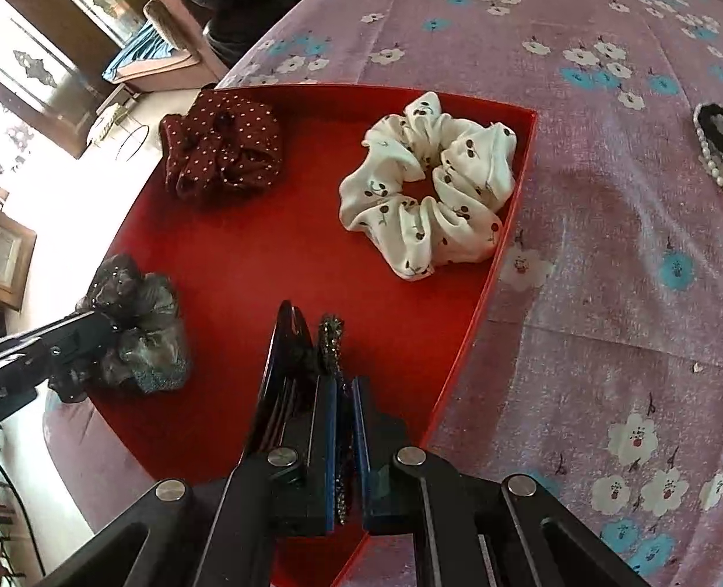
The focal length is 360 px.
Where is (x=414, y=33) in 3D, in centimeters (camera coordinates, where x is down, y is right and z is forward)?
(-21.5, 4.8, 23.9)

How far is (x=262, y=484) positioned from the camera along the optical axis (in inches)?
2.75

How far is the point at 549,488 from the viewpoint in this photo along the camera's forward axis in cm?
12.0

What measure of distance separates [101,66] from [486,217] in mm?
3688

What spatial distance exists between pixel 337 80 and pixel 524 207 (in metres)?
0.176

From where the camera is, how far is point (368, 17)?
26.6 centimetres

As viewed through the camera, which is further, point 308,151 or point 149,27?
point 149,27

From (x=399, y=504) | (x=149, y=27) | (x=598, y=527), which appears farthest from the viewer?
(x=149, y=27)

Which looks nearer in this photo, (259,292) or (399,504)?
(399,504)

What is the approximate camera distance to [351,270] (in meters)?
0.178

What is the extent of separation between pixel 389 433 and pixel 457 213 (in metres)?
0.094

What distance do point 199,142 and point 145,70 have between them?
236.8 cm

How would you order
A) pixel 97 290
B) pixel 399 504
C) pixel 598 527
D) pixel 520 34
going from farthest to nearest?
pixel 520 34
pixel 97 290
pixel 598 527
pixel 399 504

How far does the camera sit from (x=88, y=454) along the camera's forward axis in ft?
0.628

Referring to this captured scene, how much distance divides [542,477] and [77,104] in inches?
146.44

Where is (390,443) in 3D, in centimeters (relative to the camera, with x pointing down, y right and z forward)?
(3.9, 0.8, 8.8)

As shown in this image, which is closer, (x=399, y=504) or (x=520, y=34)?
(x=399, y=504)

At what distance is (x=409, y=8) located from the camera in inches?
10.08

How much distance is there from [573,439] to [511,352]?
0.049m

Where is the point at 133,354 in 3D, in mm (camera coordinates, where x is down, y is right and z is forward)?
(33, -121, 161)

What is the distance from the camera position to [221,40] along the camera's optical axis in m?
0.986

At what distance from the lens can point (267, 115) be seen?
20.6 centimetres

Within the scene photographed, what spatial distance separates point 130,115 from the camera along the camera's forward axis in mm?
2160
